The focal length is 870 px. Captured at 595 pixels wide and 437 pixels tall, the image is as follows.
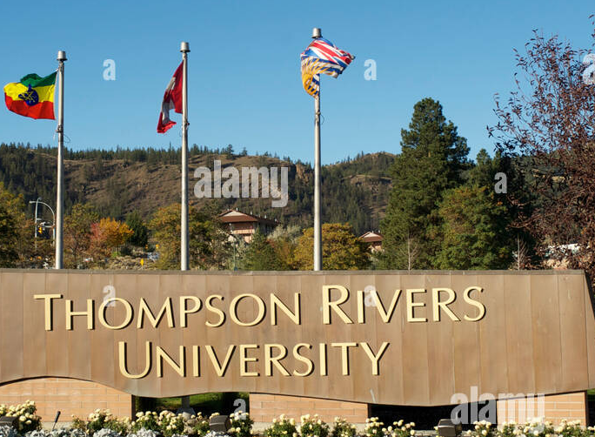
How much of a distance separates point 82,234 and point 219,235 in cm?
1089

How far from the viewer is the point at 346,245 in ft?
222

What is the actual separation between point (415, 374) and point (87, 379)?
5.35 m

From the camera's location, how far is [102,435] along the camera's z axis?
1313cm

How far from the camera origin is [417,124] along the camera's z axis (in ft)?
228

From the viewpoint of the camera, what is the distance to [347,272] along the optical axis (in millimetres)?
14177

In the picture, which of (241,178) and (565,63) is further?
(241,178)

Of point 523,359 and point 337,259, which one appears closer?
point 523,359

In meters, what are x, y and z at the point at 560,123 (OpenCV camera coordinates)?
(4.74, -1.72, 16.19)

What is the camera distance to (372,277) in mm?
14164

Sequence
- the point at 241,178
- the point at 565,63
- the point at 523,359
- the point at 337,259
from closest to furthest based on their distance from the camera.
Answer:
the point at 523,359, the point at 565,63, the point at 241,178, the point at 337,259

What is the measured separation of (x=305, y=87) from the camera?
1742 cm

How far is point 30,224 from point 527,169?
5427 cm

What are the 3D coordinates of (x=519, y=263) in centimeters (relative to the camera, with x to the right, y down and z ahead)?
(979, 199, 3939)

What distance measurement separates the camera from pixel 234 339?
1421cm

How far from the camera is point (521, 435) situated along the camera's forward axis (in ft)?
41.3

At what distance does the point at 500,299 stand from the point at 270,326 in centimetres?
364

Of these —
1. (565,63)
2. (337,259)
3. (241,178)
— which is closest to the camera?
(565,63)

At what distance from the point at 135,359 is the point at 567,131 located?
339 inches

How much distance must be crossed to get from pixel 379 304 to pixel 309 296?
3.72 ft

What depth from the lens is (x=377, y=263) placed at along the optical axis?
70.3m

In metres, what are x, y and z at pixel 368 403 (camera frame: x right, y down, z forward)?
(1.12, 2.95, 14.06)

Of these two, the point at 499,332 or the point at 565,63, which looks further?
the point at 565,63
